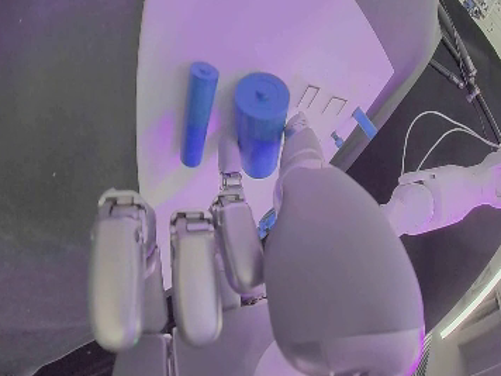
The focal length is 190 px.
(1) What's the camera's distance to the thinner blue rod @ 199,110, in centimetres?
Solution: 9 cm.
